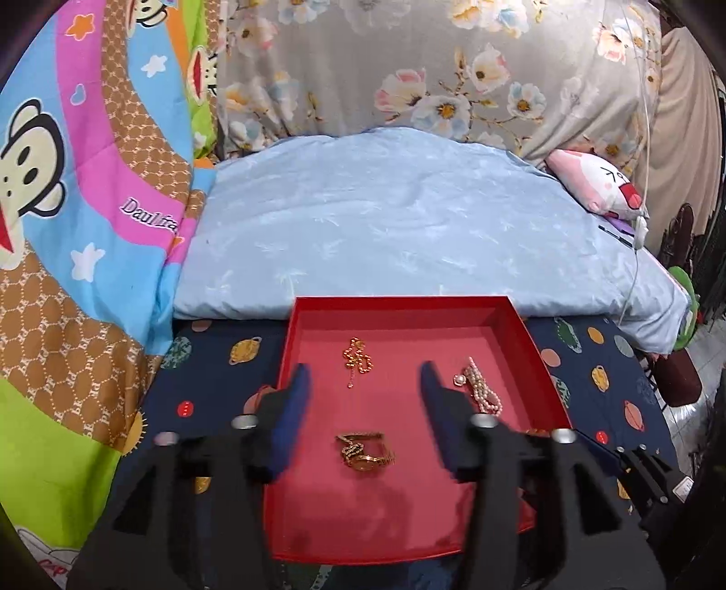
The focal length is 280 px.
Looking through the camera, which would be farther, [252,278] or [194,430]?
[252,278]

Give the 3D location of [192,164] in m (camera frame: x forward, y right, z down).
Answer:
(0.452, -0.354, -0.269)

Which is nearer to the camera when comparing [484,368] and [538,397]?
[538,397]

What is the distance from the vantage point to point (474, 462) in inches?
2.35

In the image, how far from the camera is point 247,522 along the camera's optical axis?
40mm

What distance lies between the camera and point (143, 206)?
33.1 cm

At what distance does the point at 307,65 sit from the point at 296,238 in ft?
2.396

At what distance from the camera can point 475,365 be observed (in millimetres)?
263

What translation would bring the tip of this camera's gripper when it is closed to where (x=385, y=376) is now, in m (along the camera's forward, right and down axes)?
(0.139, 0.023, 0.047)

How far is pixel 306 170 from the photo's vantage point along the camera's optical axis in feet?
2.097

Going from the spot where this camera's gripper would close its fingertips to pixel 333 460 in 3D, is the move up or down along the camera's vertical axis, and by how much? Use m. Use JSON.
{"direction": "down", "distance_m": 0.102}

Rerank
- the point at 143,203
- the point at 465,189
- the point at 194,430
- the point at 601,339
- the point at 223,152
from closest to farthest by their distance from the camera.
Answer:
the point at 194,430 < the point at 601,339 < the point at 143,203 < the point at 465,189 < the point at 223,152

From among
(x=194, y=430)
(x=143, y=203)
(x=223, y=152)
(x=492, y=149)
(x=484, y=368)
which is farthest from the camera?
(x=492, y=149)

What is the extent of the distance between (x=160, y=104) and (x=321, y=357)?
606 millimetres

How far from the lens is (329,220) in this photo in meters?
0.434

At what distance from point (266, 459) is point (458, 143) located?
3.564 ft

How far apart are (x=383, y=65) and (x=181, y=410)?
1.012 meters

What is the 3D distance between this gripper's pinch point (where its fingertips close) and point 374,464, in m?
0.120

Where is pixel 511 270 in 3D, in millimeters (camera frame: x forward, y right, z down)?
(362, 213, -36)

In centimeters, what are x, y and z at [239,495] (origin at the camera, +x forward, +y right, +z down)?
(4.8, -2.9, 4.6)

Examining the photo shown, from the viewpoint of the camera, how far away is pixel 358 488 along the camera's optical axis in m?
0.183

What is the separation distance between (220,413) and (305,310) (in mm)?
139

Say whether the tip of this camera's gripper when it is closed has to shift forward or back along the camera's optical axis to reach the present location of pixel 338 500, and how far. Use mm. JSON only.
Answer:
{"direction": "forward", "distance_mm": 43}

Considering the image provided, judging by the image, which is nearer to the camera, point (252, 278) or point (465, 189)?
point (252, 278)

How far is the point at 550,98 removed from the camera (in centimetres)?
66.8

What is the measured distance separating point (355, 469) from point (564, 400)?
23.6 cm

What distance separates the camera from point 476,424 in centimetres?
7.1
